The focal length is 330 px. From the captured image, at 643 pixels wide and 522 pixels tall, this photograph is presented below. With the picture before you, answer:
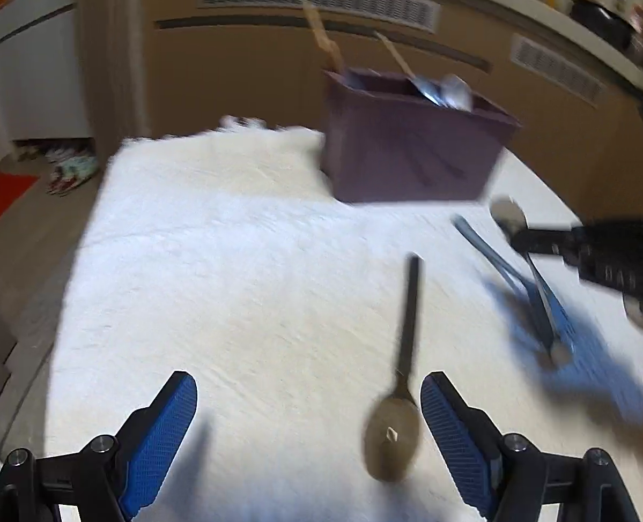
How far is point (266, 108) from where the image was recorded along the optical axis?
0.835 m

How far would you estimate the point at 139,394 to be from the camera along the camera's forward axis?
5.88 inches

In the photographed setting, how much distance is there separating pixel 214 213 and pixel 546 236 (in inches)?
9.70

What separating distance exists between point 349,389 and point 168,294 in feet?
0.423

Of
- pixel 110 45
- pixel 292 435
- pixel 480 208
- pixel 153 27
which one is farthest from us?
pixel 153 27

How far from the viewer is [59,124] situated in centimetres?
112.3

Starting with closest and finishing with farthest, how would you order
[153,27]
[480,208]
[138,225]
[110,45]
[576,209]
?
1. [138,225]
2. [480,208]
3. [110,45]
4. [153,27]
5. [576,209]

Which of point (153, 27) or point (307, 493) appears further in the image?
point (153, 27)

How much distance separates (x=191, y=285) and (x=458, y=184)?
0.858 feet

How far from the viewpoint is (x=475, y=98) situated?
313 millimetres

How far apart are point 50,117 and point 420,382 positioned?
1836 mm

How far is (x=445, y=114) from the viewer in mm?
241

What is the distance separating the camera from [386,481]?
13.5 centimetres

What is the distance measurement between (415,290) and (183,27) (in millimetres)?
920

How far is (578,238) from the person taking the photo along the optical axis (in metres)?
0.157

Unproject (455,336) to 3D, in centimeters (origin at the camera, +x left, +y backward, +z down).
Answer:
(-9.1, -20.6, 4.9)

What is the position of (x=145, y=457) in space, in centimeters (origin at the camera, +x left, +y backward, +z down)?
(4.6, -6.5, 5.0)

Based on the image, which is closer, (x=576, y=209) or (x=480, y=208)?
(x=480, y=208)

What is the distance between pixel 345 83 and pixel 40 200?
1.463 meters

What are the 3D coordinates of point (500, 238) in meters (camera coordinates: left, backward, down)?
(-0.179, -0.296, -0.025)

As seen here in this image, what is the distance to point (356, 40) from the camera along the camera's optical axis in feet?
2.178

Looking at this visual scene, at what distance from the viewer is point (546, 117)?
65.5 cm

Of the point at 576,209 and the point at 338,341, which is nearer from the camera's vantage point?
the point at 338,341
